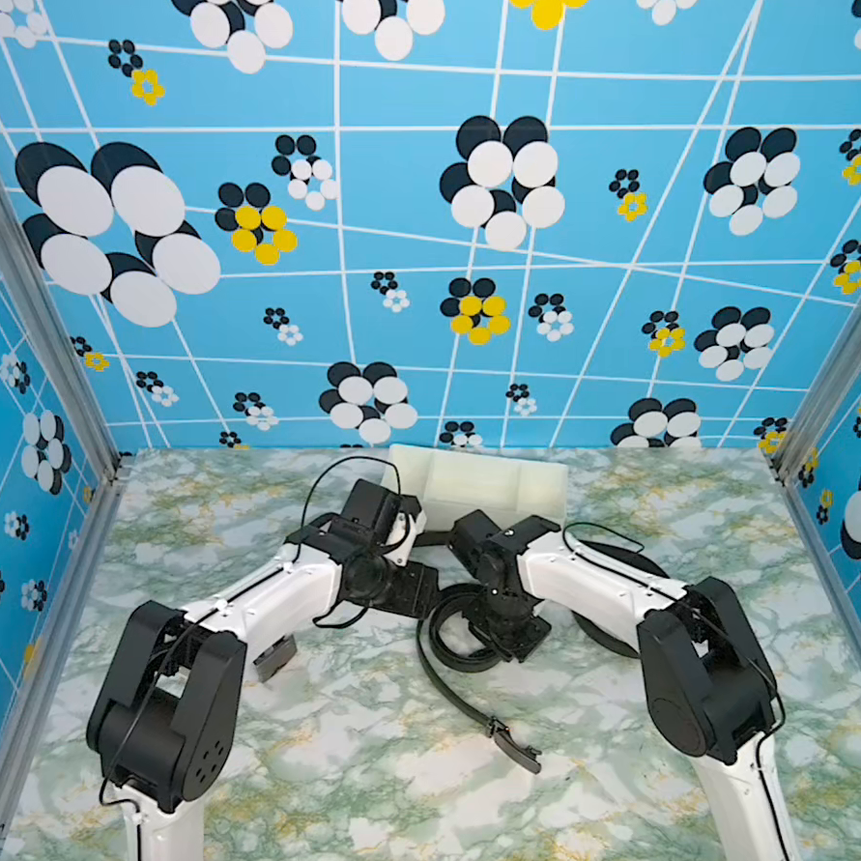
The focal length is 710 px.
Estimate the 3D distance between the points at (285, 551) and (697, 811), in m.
0.594
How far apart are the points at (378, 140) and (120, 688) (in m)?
0.705
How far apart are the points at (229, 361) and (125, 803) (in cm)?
71.8
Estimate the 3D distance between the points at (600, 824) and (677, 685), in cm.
36.1
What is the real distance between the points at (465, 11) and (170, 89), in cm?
34.5
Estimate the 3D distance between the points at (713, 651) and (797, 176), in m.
0.649
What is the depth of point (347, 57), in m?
0.799
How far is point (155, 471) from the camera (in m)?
1.225
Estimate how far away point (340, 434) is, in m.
1.245
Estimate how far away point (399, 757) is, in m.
0.902
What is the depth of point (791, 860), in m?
0.634
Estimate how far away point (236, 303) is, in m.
1.047
